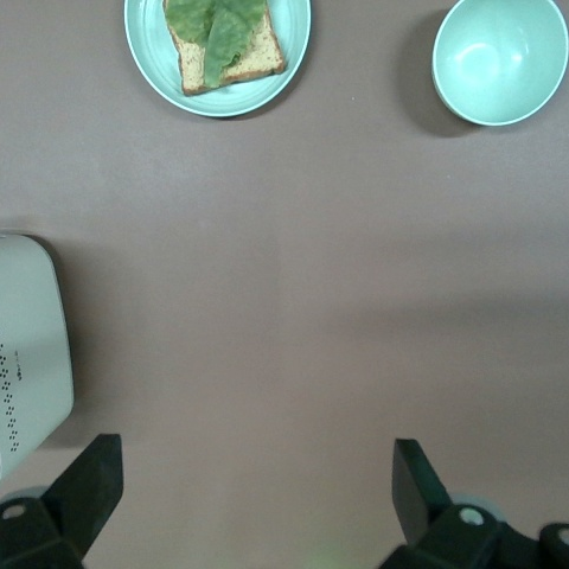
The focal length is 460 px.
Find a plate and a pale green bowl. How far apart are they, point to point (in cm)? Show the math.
Plate: pixel (149, 40), depth ~ 49.9 cm
Pale green bowl: pixel (500, 50), depth ~ 49.3 cm
Offset in the image plane ~ 38.2 cm
Depth offset = 49.9 - 49.3 = 0.6 cm
Straight-line distance = sqrt(offset in the image plane**2 + depth offset**2) = sqrt(38.2**2 + 0.6**2) = 38.2 cm
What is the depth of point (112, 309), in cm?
57.7
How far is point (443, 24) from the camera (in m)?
0.457
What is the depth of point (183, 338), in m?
0.583
